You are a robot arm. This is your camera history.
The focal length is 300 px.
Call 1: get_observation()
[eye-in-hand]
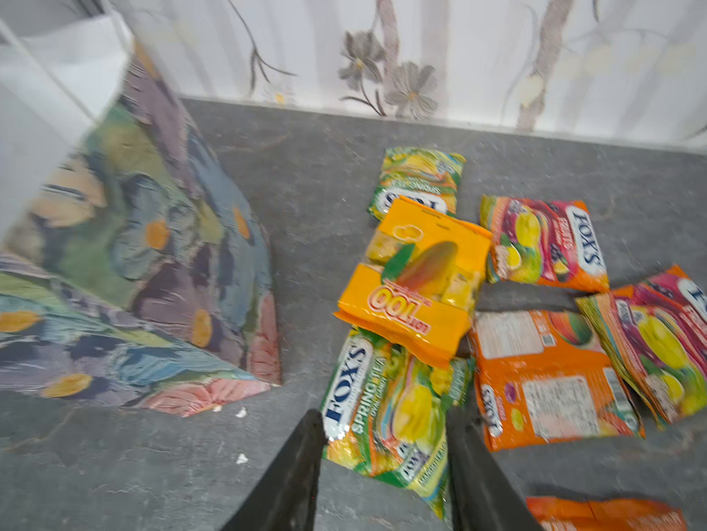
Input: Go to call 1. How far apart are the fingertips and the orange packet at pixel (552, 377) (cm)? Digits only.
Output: 27.9
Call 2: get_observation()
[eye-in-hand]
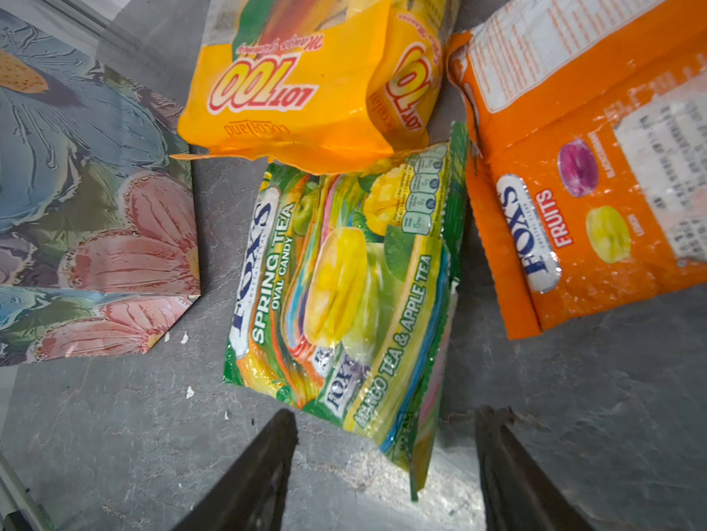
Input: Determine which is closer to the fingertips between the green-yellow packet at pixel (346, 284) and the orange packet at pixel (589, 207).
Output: green-yellow packet
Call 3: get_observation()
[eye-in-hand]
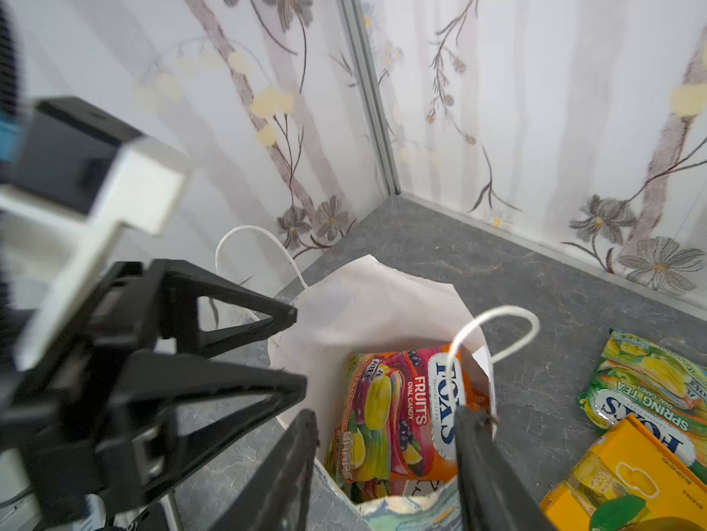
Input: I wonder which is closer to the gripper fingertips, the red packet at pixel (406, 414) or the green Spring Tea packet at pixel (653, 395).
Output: red packet
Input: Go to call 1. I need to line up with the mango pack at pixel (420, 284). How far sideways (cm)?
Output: 4.6 right
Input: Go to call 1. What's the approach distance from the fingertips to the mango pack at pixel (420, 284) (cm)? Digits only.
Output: 22.2
